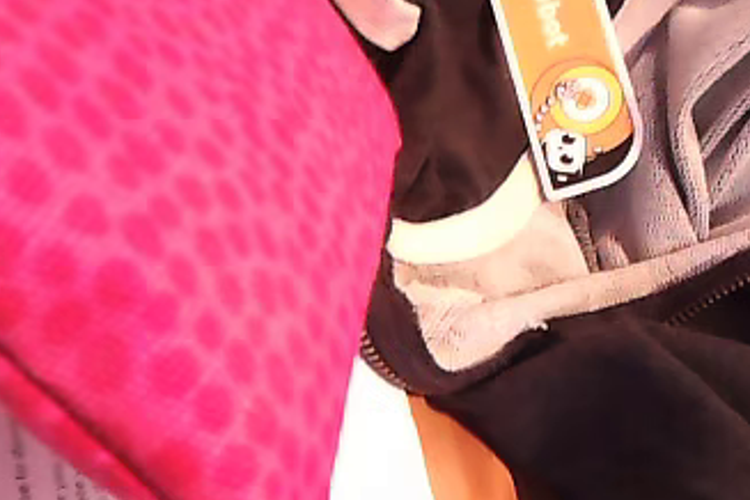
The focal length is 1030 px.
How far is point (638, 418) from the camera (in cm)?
28.5
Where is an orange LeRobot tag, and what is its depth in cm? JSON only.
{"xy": [556, 26], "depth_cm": 35.5}
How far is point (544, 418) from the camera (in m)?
0.298
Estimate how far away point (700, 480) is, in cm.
27.6
